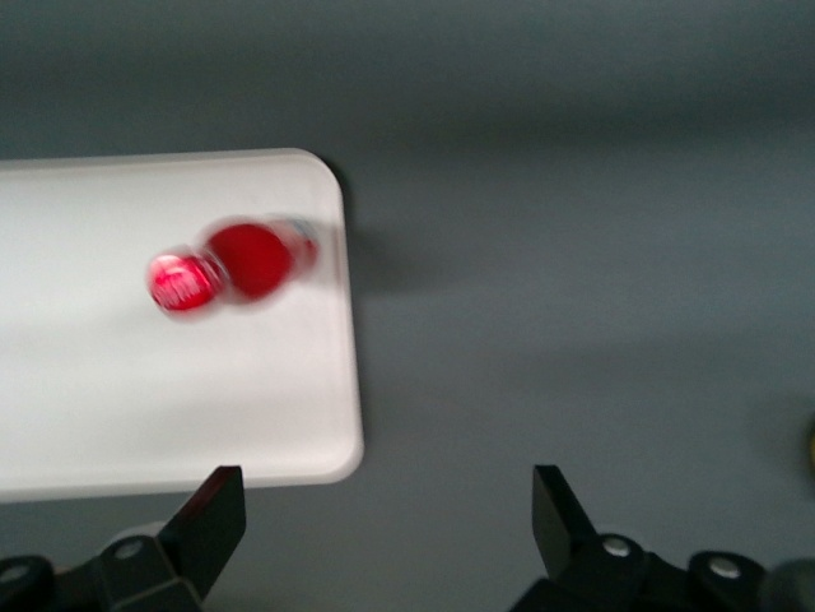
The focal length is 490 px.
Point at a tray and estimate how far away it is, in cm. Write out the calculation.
Location: (153, 408)
Edge pixels: (168, 156), (182, 489)
Apparent size = sqrt((182 - 168)**2 + (489 - 156)**2) = 333 px
True size ~ 27.5 cm
Depth = focal length * true size / apparent size = 490 * 27.5 / 333 = 40.5 cm
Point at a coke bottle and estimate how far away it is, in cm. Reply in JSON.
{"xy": [236, 265], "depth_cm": 24.7}
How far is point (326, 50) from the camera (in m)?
0.36
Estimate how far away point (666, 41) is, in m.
0.36
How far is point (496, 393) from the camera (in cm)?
41.4
